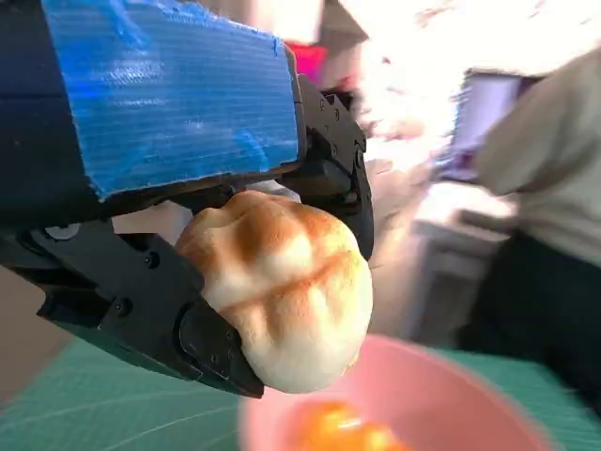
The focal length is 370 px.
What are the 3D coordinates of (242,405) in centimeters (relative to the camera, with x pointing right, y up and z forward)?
(-5.2, -16.3, 33.7)

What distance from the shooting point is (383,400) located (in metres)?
0.301

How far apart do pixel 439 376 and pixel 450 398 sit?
0.059 ft

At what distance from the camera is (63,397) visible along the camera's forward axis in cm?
30.5

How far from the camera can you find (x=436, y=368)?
0.977 ft

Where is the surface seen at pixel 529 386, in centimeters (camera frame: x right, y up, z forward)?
(28.5, -19.7, 45.2)

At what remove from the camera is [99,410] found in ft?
0.986

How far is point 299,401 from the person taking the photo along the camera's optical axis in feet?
0.879

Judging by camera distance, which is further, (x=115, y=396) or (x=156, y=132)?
(x=115, y=396)

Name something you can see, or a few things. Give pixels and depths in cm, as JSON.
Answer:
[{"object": "bowl", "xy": [450, 394], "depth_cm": 29.0}]

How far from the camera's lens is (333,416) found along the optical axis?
0.841 ft

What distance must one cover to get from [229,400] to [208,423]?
3.2 cm

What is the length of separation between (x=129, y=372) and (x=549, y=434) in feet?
1.407

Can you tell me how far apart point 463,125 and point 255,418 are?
3.325ft

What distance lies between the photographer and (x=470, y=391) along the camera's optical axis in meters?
0.284

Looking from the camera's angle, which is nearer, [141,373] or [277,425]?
[277,425]

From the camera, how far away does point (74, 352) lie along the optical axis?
35.7 centimetres

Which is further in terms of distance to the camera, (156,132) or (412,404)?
(412,404)
